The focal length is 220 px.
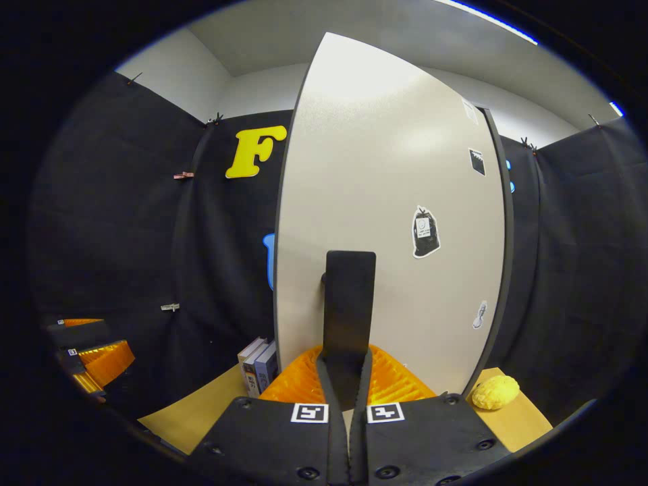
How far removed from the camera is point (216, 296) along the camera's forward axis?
0.890 metres

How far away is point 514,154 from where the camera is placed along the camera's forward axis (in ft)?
2.303

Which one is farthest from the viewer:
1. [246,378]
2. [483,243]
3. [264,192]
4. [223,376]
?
[264,192]

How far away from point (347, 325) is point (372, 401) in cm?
5.3

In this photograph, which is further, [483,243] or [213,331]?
[213,331]

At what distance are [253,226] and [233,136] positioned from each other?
55.7 cm

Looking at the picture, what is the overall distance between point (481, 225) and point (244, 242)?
84.9 centimetres

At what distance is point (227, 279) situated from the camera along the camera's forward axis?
88.7cm

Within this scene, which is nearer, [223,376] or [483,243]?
[483,243]

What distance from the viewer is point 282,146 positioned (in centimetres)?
86.1

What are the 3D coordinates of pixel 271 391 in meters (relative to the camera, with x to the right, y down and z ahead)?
(-0.027, 0.079, 0.079)

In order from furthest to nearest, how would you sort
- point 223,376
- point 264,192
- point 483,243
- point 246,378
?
1. point 264,192
2. point 223,376
3. point 246,378
4. point 483,243

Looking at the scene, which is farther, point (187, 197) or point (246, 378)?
point (187, 197)

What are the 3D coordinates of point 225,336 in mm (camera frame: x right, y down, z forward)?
(-488, 505, 888)

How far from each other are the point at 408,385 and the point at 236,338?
1.029 metres

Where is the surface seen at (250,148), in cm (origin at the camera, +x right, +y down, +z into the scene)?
(-34.9, -49.4, 88.4)

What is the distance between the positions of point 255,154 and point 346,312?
968 mm

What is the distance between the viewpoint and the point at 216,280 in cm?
89.0

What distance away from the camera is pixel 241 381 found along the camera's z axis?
1.976 ft

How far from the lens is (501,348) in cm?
71.3

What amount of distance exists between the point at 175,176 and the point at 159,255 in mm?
426

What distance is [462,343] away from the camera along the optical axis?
0.730 ft

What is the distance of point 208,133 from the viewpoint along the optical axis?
0.927 m
